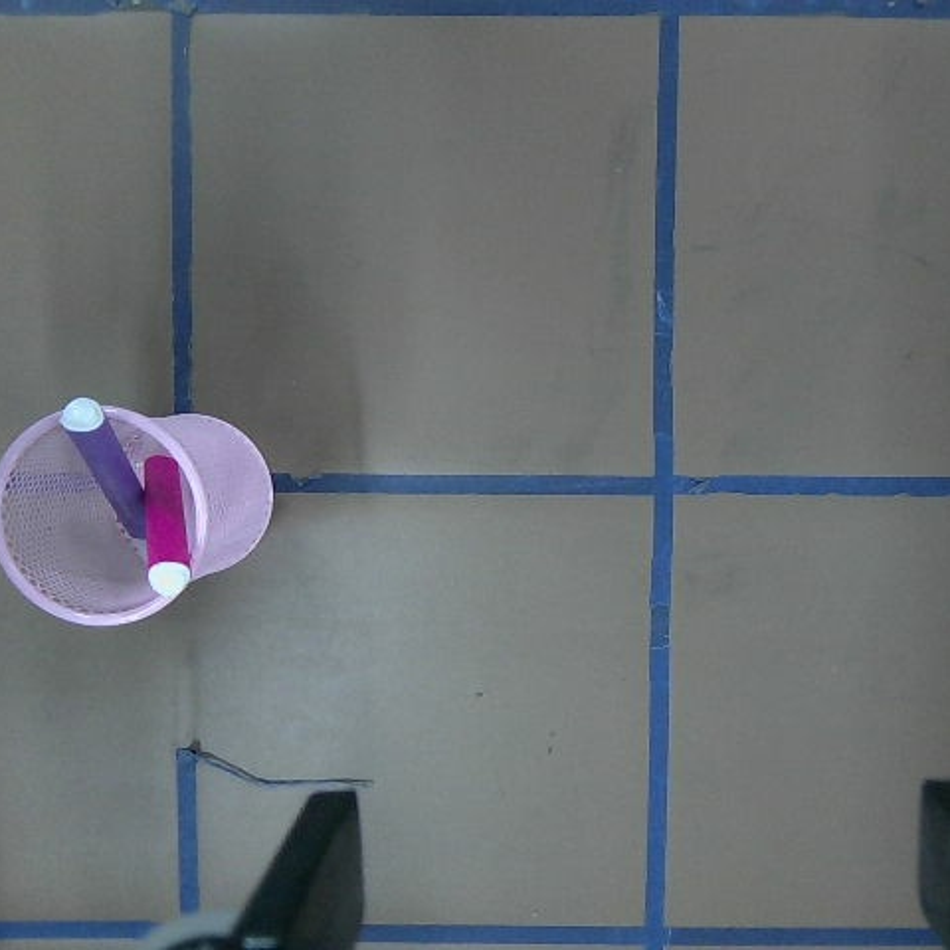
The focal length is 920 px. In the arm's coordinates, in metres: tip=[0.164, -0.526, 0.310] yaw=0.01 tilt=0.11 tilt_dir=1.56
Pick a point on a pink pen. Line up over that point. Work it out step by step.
Pink pen: pixel (163, 485)
Where the gripper would land: (591, 587)
Error right in the image ~ -0.181 m
Error up in the image ~ 0.058 m
Image right, in the arm's axes = (cos(yaw), sin(yaw)) = (cos(0.01), sin(0.01)) = (1.000, 0.010)
Image up, in the arm's axes = (-sin(yaw), cos(yaw)) = (-0.010, 1.000)
Move = error right * image right + error up * image up = -0.181 * (1.000, 0.010) + 0.058 * (-0.010, 1.000) = (-0.182, 0.056) m
Target = tip + move = (0.164, -0.526) + (-0.182, 0.056) = (-0.018, -0.470) m
Distance to move = sqrt((-0.182)**2 + 0.056**2) = 0.190 m
Lined up before moving (within 0.02 m)? 0.190 >= 0.02, so no
